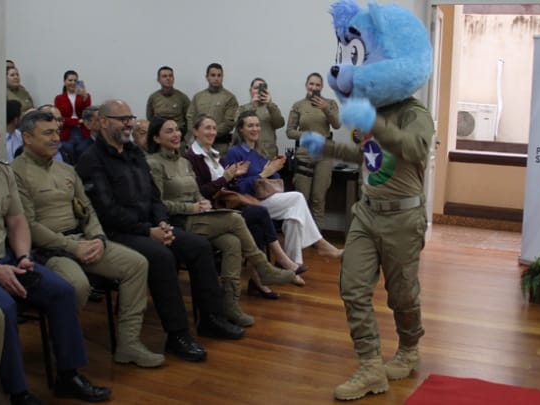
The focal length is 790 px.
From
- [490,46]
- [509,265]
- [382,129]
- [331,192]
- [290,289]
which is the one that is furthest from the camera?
[490,46]

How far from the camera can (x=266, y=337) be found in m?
4.42

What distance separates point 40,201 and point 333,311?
204 centimetres

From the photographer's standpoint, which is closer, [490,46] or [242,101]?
[242,101]

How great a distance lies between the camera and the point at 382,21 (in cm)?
339

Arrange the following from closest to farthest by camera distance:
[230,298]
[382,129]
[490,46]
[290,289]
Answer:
[382,129] < [230,298] < [290,289] < [490,46]

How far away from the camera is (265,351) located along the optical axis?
13.7 ft

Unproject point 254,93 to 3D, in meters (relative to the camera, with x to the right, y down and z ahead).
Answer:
(-0.15, -1.06, 7.64)

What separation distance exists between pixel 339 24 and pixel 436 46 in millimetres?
4382

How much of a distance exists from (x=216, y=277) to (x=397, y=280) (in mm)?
1147

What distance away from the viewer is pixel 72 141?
6478 millimetres

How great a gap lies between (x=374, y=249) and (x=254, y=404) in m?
0.88

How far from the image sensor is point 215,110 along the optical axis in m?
8.08

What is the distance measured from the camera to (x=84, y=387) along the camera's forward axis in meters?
3.45

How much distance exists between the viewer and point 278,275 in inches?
194

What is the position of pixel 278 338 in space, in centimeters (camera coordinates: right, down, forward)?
(5, 76, 441)

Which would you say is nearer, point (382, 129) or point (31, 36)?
point (382, 129)

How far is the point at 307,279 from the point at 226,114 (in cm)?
278

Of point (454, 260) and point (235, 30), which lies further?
point (235, 30)

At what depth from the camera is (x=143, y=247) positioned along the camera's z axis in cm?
403

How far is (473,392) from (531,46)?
879 cm

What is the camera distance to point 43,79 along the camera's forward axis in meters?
9.73

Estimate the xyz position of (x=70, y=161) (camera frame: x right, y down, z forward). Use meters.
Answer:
(-1.50, -0.31, 5.88)
